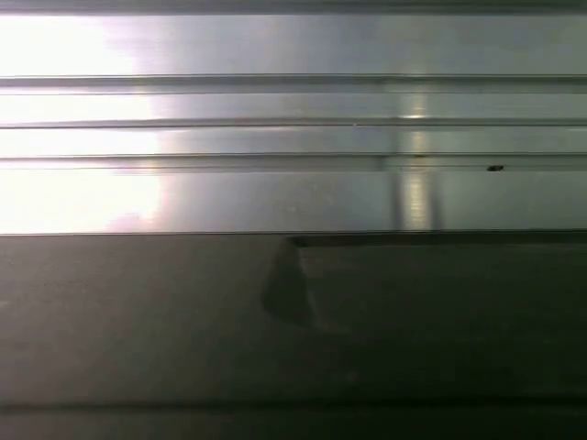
[request] Would you say the point at column 422, row 154 lies more than 8 centimetres from where the camera is?
[reply] yes
[request] Compute the norm of the vector from the point at column 319, row 149 to the point at column 422, row 154. Use centimeters. Reply in plain English.
[reply] Approximately 5.6 centimetres.
[request] What depth would a depth sensor at the camera report for the point at column 365, row 137? Use centimeters. Reply in plain English.
[reply] Its depth is about 18.9 centimetres.
[request] How far does the point at column 358, row 20 lie from the point of view of this shot? Use centimeters. Reply in plain English.
[reply] 18.2 centimetres.
[request] How far does the point at column 350, row 115 lie from the point of view of this shot? Use centimeters. Reply in plain English.
[reply] That's 18.7 centimetres.
